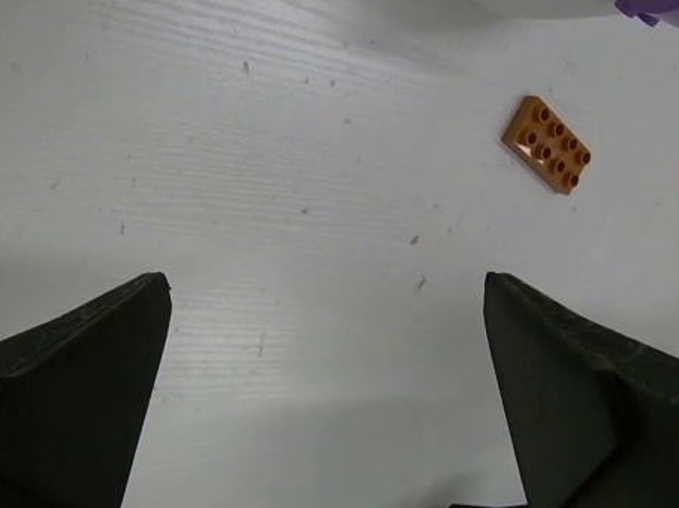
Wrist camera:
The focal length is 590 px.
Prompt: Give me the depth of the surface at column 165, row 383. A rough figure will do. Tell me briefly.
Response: Looks like 0.27 m.

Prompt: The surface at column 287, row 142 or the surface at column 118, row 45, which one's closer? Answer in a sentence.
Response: The surface at column 118, row 45 is closer to the camera.

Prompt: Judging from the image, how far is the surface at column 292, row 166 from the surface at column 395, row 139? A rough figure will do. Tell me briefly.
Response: 0.06 m or so.

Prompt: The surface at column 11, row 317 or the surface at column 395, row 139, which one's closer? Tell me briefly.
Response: The surface at column 11, row 317, it seems.

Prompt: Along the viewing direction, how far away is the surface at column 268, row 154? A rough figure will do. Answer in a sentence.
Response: It's roughly 0.27 m from the lens.

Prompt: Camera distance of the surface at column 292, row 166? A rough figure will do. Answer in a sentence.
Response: I'd estimate 0.28 m.

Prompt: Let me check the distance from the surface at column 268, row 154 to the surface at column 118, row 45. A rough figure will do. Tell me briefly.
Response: Roughly 0.08 m in a straight line.

